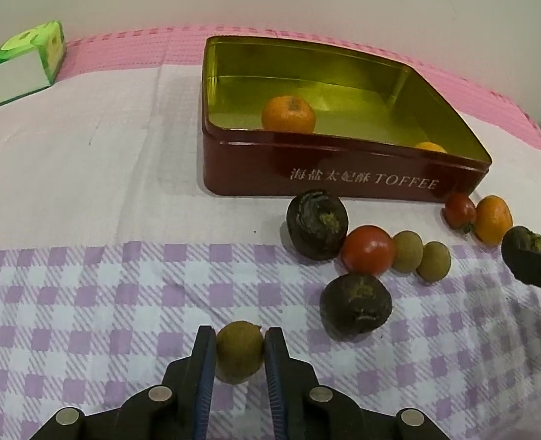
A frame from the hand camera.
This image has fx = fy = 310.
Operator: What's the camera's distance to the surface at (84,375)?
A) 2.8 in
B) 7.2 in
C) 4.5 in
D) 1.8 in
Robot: C)
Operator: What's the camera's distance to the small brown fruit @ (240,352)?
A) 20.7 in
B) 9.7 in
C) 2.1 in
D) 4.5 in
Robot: D)
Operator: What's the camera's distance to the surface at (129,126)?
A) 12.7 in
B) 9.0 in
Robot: B)
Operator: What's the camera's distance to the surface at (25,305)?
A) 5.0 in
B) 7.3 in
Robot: A)
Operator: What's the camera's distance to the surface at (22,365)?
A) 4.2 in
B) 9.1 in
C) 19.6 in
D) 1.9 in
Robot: A)
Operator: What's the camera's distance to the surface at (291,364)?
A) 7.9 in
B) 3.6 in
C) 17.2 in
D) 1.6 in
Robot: B)
